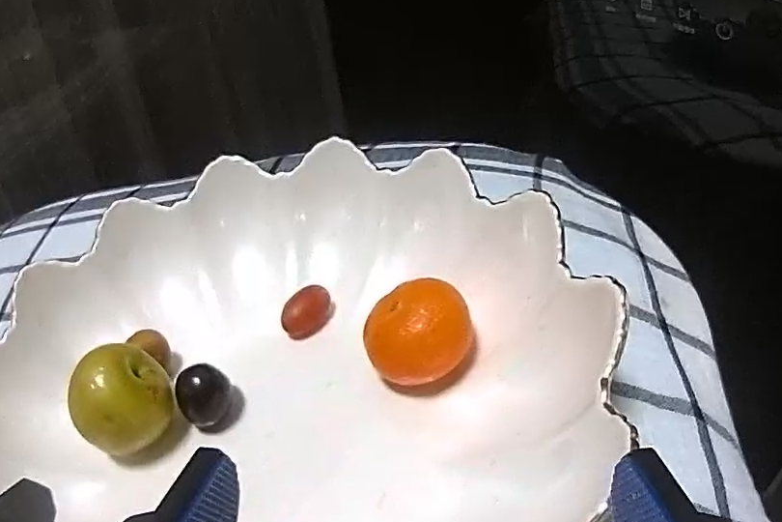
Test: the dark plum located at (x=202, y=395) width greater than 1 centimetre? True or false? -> True.
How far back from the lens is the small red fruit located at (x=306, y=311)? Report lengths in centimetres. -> 28.4 centimetres.
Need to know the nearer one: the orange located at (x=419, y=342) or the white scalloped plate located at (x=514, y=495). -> The white scalloped plate.
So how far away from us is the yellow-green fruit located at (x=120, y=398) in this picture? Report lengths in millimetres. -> 219 millimetres.
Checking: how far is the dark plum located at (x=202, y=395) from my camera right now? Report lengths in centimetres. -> 23.8 centimetres.
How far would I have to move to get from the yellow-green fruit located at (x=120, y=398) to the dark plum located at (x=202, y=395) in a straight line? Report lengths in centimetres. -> 3.6 centimetres.
